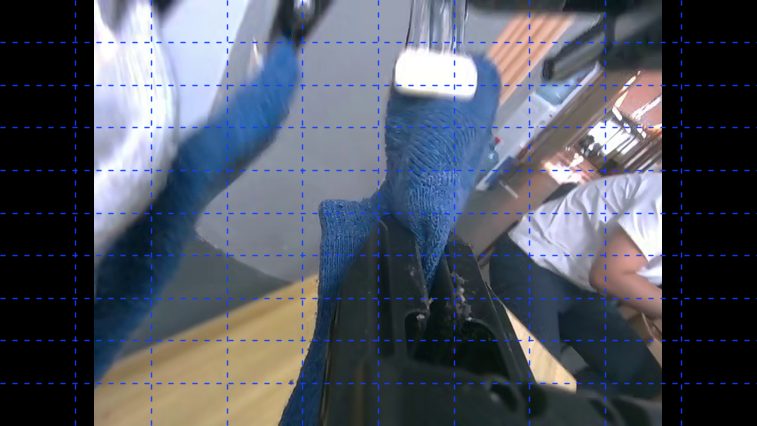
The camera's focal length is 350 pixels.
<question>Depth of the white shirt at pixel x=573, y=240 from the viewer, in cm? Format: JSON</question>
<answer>{"result_cm": 95.7}</answer>
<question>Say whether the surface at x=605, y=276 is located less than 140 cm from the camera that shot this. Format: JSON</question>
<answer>{"result": true}</answer>
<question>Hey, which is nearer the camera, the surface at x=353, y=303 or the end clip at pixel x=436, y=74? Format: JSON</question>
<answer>{"result": "surface at x=353, y=303"}</answer>
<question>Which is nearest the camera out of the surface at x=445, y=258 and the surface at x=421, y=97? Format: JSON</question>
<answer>{"result": "surface at x=445, y=258"}</answer>
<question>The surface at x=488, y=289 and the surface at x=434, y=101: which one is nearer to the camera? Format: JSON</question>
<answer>{"result": "surface at x=488, y=289"}</answer>
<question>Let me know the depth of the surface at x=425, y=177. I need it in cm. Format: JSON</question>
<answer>{"result_cm": 8.2}</answer>
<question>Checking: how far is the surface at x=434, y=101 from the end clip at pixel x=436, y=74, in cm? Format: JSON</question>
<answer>{"result_cm": 0.8}</answer>
